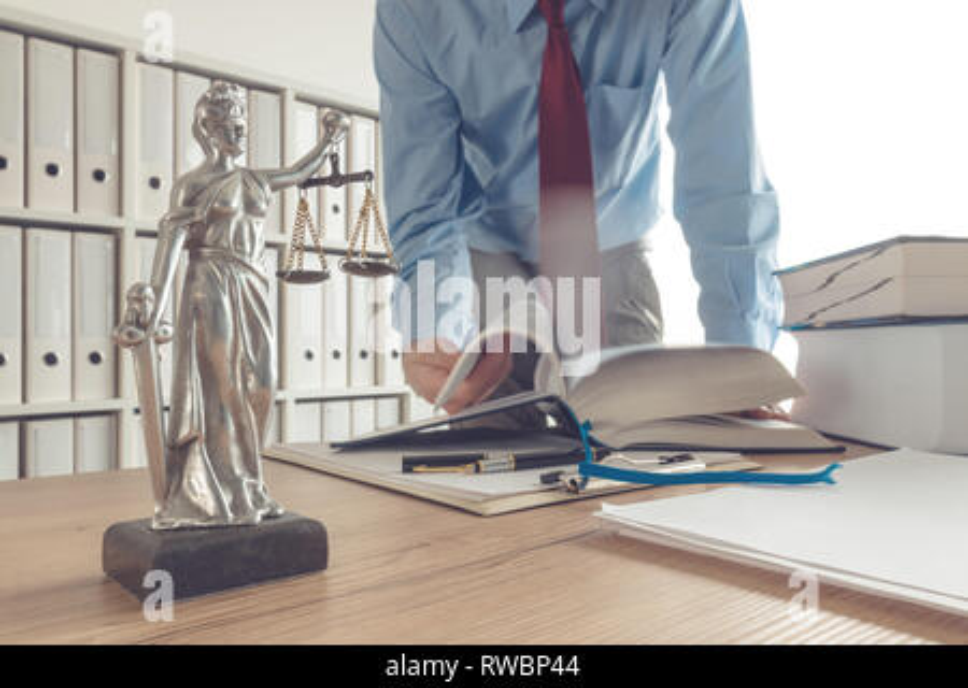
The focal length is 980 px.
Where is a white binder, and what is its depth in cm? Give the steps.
Pixel: (50, 125)
Edges: (48, 41), (50, 209)
Size in pixels = sqrt((50 - 48)^2 + (209 - 41)^2) = 168 px
Physical size ≈ 29.5 cm
Distance from the camera = focal length * physical size / size in pixels = 980 * 29.5 / 168 = 172.1 cm
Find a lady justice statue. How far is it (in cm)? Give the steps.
Pixel: (216, 327)
Edges: (194, 525), (237, 87)
Size in pixels = sqrt((237 - 194)^2 + (525 - 87)^2) = 440 px
Physical size ≈ 25.3 cm
Distance from the camera = focal length * physical size / size in pixels = 980 * 25.3 / 440 = 56.4 cm
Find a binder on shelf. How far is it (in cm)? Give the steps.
Pixel: (48, 317)
Edges: (48, 231), (48, 400)
Size in pixels = 400 - 231 = 169 px
Physical size ≈ 29.8 cm
Distance from the camera = focal length * physical size / size in pixels = 980 * 29.8 / 169 = 172.8 cm
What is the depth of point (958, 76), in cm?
182.6
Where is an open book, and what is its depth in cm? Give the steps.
Pixel: (650, 398)
Edges: (336, 446), (801, 394)
Size in pixels = sqrt((801 - 336)^2 + (446 - 394)^2) = 468 px
Physical size ≈ 43.6 cm
Distance from the camera = focal length * physical size / size in pixels = 980 * 43.6 / 468 = 91.3 cm
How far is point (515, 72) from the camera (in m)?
1.445
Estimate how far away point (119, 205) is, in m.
1.833
